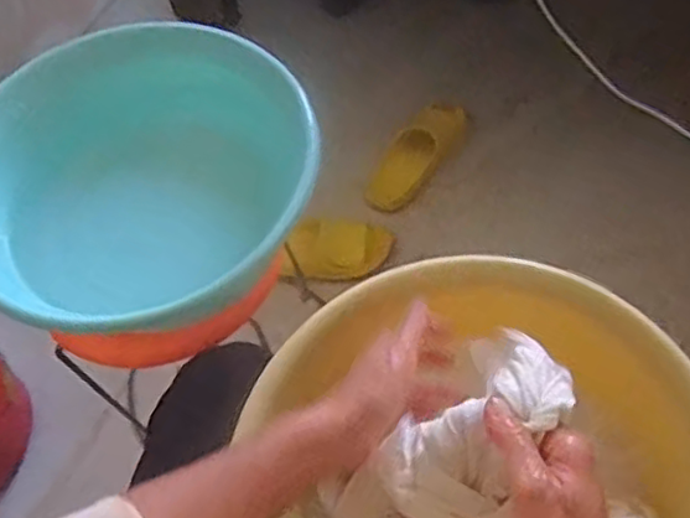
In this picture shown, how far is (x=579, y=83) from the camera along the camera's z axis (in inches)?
51.03

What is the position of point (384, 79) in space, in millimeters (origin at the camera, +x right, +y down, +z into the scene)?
(76, -335, 1406)

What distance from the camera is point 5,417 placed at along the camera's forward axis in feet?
3.475

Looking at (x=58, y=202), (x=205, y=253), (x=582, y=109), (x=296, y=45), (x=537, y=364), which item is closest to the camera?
(x=537, y=364)

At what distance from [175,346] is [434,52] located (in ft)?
2.761

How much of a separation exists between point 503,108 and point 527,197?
16.8cm

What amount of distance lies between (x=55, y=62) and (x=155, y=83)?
0.104 metres

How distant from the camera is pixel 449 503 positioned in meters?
0.523

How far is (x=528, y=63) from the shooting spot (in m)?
1.324

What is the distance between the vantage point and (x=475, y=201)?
135.8cm

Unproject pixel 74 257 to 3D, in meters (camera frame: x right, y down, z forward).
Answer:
(-0.303, -0.002, 0.870)

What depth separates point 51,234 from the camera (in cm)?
84.7

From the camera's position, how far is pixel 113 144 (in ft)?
2.799

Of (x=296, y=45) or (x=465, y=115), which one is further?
(x=296, y=45)

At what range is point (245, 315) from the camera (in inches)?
31.38

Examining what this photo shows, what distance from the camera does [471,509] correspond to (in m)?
0.509

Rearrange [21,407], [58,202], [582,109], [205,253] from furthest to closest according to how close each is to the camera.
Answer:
[582,109], [21,407], [205,253], [58,202]

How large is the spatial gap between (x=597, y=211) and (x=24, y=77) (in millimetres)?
908

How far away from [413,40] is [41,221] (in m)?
0.830

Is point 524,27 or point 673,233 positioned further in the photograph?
point 524,27

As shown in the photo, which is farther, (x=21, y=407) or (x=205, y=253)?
(x=21, y=407)

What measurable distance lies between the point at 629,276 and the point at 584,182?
18.2 centimetres

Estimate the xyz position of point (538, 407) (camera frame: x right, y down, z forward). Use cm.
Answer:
(11.8, 9.0, 44.8)
